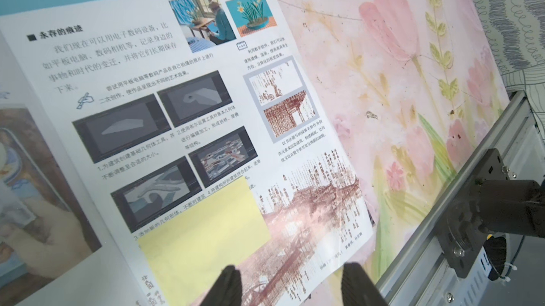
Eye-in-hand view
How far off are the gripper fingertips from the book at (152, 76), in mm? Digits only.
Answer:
148
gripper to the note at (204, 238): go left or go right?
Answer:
left
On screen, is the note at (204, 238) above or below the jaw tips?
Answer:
above
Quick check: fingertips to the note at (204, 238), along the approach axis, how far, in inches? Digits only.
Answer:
2.5
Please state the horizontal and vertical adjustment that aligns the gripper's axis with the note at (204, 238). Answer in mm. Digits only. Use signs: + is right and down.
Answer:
(-60, 49)
